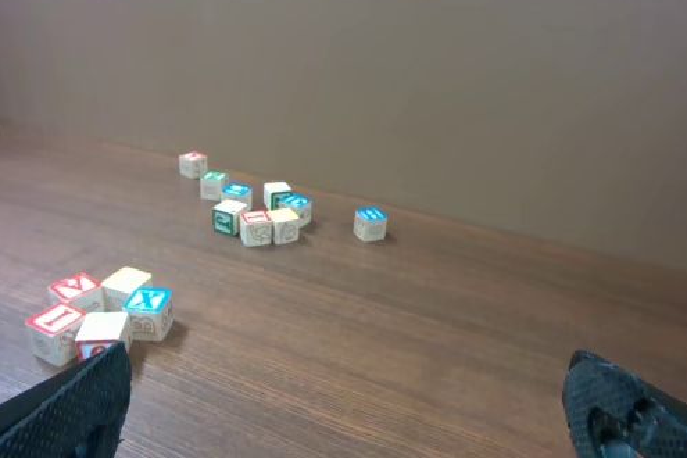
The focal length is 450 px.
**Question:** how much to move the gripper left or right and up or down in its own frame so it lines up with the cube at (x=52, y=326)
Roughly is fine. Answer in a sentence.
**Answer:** Move the gripper 212 mm left and 139 mm down.

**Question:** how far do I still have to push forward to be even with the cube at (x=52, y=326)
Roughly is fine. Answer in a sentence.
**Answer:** The cube at (x=52, y=326) is 180 mm ahead.

